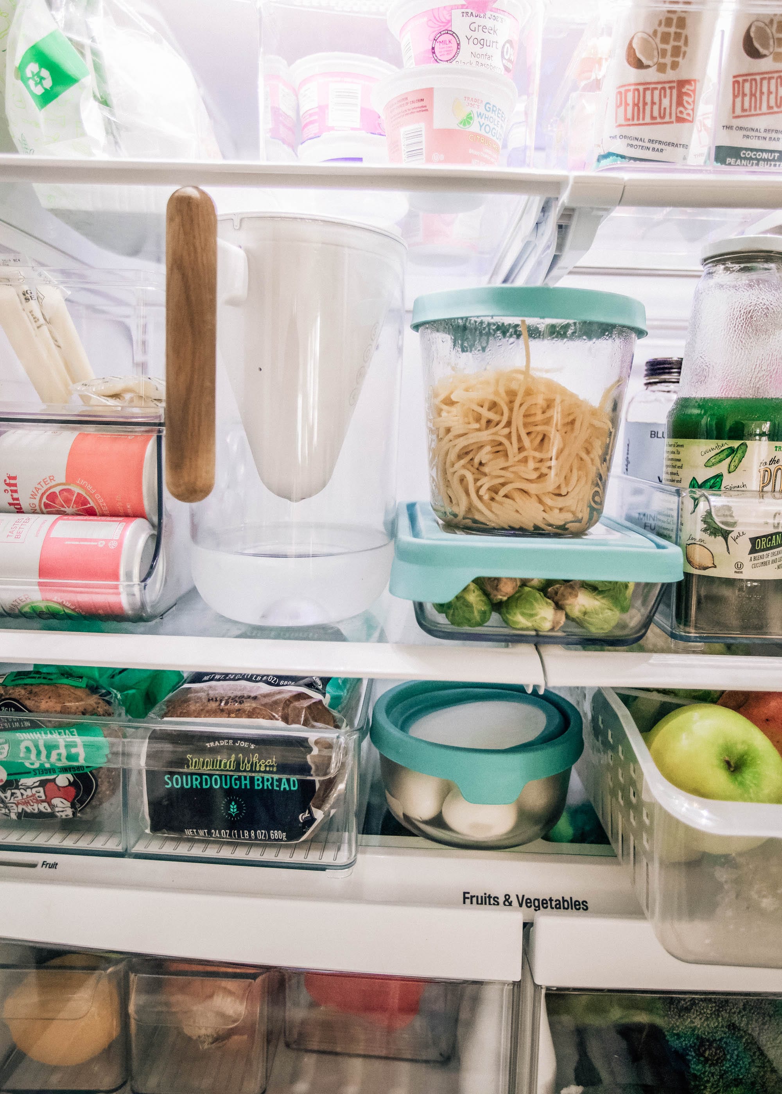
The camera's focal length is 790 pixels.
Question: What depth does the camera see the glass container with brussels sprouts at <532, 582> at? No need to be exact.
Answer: It's about 54 cm away.

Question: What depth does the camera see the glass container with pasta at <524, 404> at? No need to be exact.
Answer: It's about 52 cm away.

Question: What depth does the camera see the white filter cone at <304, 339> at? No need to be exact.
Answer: It's about 52 cm away.

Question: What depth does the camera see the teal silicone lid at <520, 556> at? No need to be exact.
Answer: It's about 50 cm away.

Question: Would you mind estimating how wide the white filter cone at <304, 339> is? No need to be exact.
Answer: 10 cm

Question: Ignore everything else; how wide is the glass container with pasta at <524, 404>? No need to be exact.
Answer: 13 cm or so.

